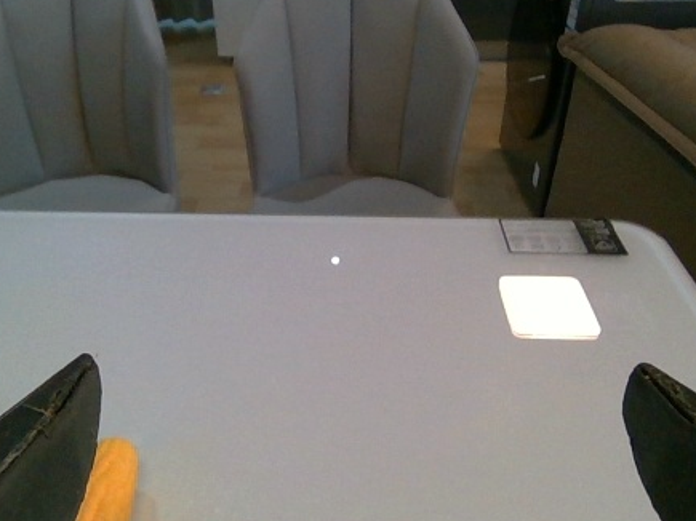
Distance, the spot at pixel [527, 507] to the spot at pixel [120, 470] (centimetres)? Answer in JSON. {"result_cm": 29.6}
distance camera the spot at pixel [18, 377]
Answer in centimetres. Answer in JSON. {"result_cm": 56.9}
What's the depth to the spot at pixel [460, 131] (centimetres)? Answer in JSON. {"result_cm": 121.8}
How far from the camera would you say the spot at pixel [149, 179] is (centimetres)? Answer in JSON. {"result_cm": 137.3}
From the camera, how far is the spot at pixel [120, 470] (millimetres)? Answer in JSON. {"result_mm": 438}
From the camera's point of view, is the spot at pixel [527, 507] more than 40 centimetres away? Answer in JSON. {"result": true}
